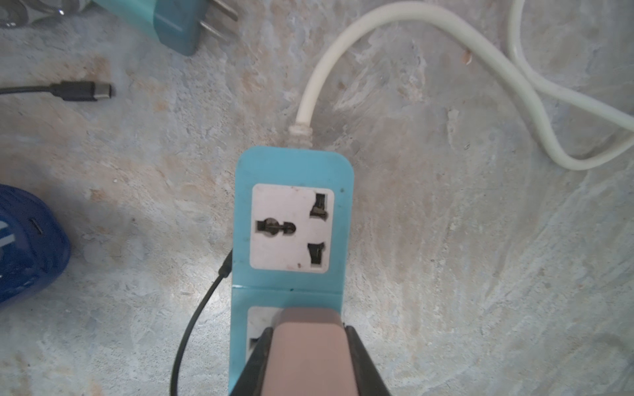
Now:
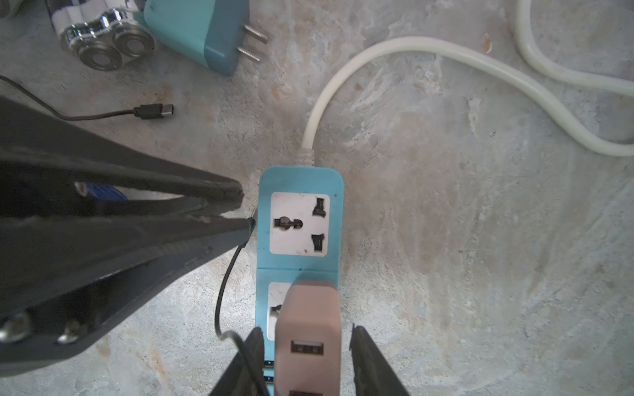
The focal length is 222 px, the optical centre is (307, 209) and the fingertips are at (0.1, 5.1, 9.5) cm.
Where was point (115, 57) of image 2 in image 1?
[17, 11]
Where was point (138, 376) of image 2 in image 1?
out of view
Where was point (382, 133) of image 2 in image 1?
[364, 139]
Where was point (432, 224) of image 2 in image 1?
[408, 235]
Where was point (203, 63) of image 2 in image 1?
[152, 34]
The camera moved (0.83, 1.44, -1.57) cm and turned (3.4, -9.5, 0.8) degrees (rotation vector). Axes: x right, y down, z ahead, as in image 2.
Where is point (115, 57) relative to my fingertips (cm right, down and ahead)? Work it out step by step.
Match in image 1: (17, 11)
Lens distortion: small
Without the rotation = (17, 11) rotated by (-3.4, 9.5, -0.8) degrees = (107, 66)
Shift in y = 66 - 57 = 9 px, too small to triangulate
Depth by eye ~ 13.9 cm
Right of the camera ~ -12.0 cm
Down from the camera ~ -8.9 cm
From the fingertips = (right, down, depth) - fingertips = (-12.0, -8.9, 13.9) - (0.1, 5.1, 9.5) = (-12.1, -14.0, 4.4) cm
Between the fingers? no
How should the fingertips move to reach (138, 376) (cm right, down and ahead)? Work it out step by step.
Match in image 1: out of view, so can't triangulate
Depth by eye ~ 17.1 cm
Right of the camera ~ -13.0 cm
Down from the camera ~ 12.0 cm
From the fingertips = (right, down, depth) - fingertips = (-13.0, 12.0, 17.1) - (0.1, 5.1, 9.5) = (-13.1, 6.9, 7.6) cm
Between the fingers? no
